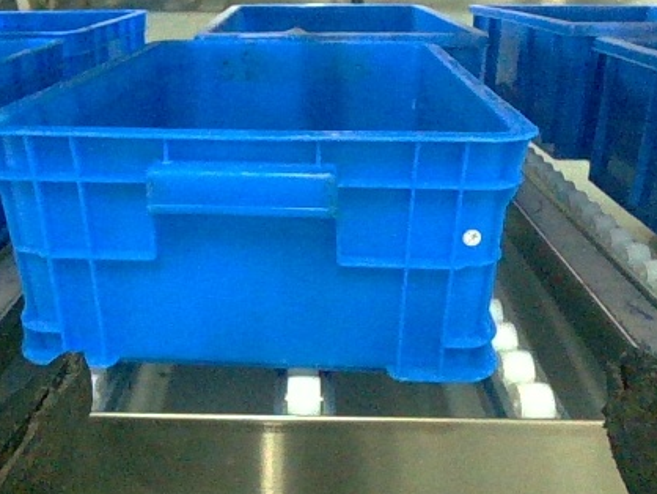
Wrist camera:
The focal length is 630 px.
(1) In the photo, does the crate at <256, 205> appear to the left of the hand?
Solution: Yes.
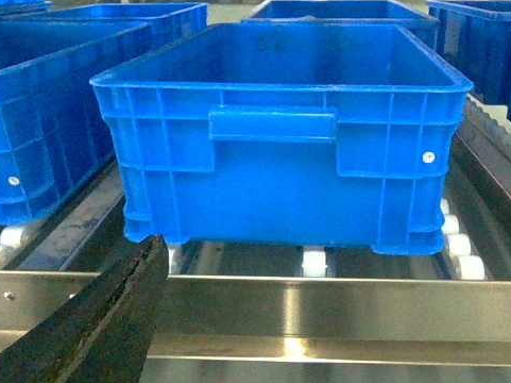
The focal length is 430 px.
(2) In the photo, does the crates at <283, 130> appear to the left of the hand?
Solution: Yes.
